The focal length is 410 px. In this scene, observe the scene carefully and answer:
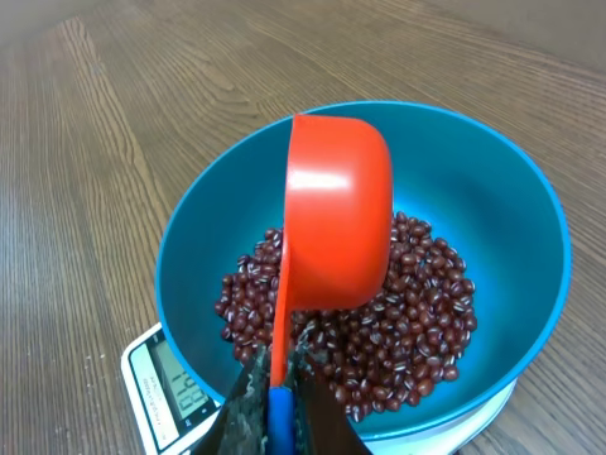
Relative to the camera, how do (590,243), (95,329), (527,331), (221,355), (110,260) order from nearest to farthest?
(527,331) → (221,355) → (590,243) → (95,329) → (110,260)

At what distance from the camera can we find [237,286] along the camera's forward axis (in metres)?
0.218

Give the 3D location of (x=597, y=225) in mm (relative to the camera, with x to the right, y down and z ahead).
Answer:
(188, -1, 265)

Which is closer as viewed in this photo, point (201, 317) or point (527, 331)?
point (527, 331)

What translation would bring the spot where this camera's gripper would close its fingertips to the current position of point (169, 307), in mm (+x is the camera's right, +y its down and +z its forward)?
(-53, -1, 75)

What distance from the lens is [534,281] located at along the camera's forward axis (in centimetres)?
16.2

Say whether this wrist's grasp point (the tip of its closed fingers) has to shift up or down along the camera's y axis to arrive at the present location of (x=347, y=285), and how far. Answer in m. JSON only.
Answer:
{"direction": "up", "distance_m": 0.019}

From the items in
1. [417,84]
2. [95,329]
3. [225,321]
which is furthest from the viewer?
[417,84]

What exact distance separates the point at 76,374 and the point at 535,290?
0.276 meters

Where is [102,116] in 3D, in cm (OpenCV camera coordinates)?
(-23.8, -13.1, 47.8)

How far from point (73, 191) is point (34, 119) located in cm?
19.0

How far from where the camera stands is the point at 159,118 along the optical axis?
1.477 feet

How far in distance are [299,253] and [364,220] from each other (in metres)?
0.019

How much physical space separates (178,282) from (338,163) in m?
0.110

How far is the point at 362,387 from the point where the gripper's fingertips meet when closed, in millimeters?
98

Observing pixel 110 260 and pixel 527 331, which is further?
pixel 110 260

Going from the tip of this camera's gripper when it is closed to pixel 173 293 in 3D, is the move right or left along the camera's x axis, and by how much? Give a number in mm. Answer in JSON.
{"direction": "left", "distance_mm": 54}

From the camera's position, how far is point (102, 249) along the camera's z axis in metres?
0.339

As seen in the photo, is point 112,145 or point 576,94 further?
point 112,145

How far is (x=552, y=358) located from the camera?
221 millimetres

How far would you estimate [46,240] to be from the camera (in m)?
0.360

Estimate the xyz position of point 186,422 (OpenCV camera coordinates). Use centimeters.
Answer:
(-6.3, 10.5, 21.9)

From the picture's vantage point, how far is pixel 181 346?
156 millimetres

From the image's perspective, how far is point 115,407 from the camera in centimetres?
25.0

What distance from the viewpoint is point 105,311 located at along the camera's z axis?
29.8 centimetres

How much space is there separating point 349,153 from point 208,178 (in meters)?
0.118

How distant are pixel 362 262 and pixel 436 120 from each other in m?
0.125
